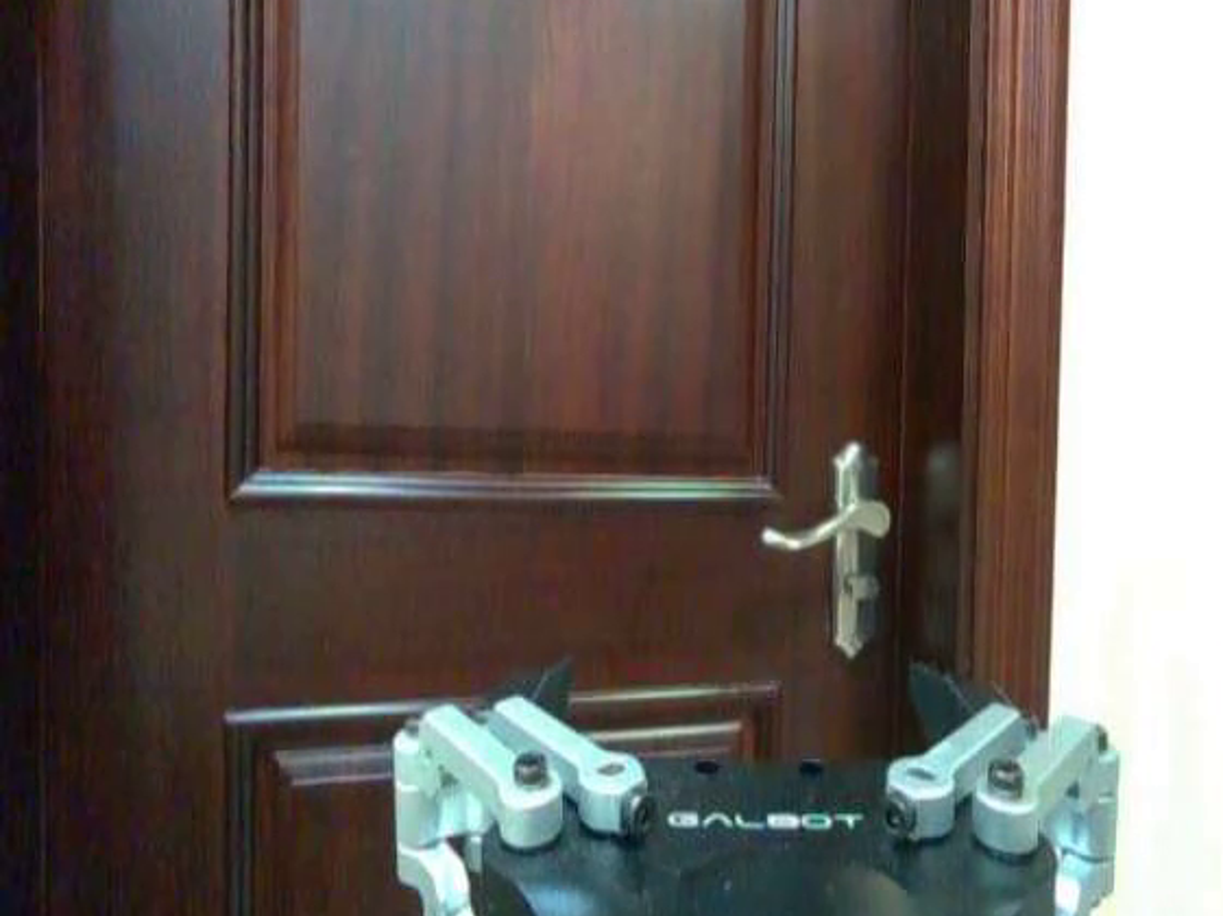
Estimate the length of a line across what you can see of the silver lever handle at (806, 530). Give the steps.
True size ≈ 11.2 cm
Endpoints: (761, 538), (890, 516)
Size in pixels = sqrt((890 - 761)^2 + (538 - 516)^2) = 131 px
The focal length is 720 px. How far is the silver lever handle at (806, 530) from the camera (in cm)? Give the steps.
Distance from the camera = focal length * true size / size in pixels = 720 * 11.2 / 131 = 61.6 cm
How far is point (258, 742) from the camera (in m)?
0.543
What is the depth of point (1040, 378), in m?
0.567
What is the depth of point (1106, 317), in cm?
60.6
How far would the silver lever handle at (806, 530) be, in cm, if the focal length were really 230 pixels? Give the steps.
Distance from the camera = focal length * true size / size in pixels = 230 * 11.2 / 131 = 19.7 cm
